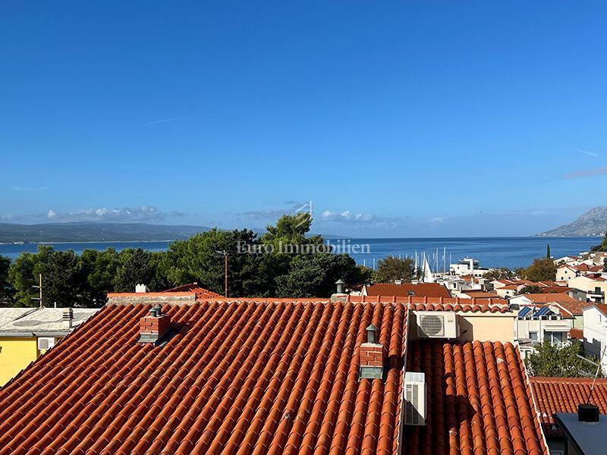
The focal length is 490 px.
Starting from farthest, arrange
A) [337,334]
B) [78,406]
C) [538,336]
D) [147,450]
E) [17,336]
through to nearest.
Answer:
[538,336] → [17,336] → [337,334] → [78,406] → [147,450]

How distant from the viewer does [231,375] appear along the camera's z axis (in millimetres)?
6547

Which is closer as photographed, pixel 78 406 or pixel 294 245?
pixel 78 406

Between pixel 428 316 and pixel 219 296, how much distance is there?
4.20 m

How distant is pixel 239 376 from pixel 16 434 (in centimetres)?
264

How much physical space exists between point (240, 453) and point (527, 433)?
3289 millimetres

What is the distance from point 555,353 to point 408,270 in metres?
55.3

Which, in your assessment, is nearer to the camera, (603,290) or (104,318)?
(104,318)

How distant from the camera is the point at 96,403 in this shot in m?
6.17

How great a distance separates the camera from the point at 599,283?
52.6m

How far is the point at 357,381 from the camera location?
6.09 meters

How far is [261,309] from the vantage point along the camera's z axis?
28.0 feet

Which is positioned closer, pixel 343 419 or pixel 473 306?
pixel 343 419

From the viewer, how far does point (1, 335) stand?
1133 cm

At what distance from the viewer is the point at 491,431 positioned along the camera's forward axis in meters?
5.70

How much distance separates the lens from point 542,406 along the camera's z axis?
551 inches

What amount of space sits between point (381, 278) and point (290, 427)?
67579mm

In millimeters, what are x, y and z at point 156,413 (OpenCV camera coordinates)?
(-1750, 2220, 5867)

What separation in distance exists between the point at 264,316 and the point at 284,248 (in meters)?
36.0

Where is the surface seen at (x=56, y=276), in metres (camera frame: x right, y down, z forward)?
(-17.50, 3.47, 34.88)

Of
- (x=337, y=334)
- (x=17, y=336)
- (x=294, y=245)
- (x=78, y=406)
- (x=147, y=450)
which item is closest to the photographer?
(x=147, y=450)

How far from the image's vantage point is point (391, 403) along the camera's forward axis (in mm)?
5531

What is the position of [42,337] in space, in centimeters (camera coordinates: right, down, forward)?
(-613, 257, 1155)
